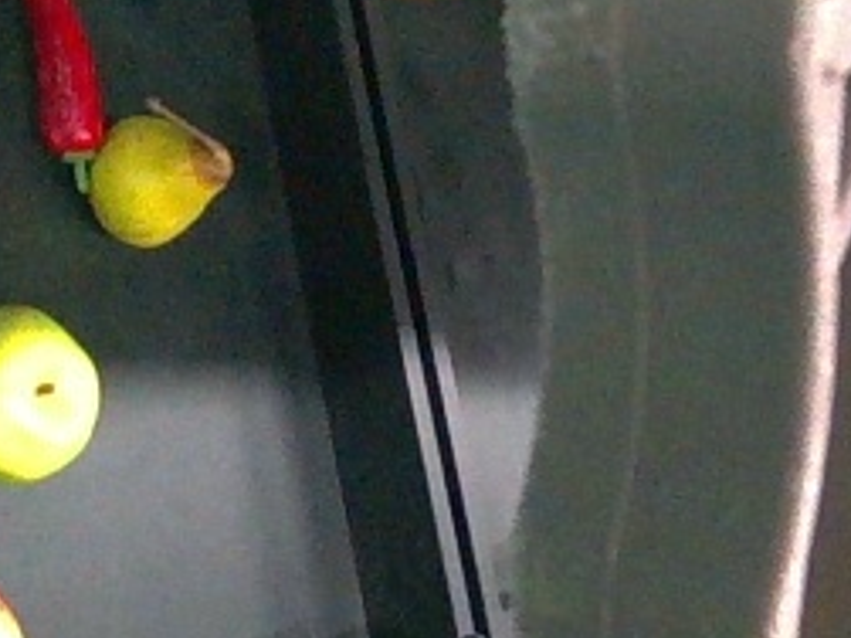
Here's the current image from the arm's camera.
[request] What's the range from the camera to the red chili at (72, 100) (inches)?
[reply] The red chili at (72, 100) sits about 28.3 in away.
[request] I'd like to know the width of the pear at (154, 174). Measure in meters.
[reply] Looks like 0.065 m.
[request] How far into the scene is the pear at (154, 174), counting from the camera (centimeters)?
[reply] 72.8 cm, roughly.
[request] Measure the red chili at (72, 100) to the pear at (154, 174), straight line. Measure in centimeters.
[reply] Just about 5.7 cm.
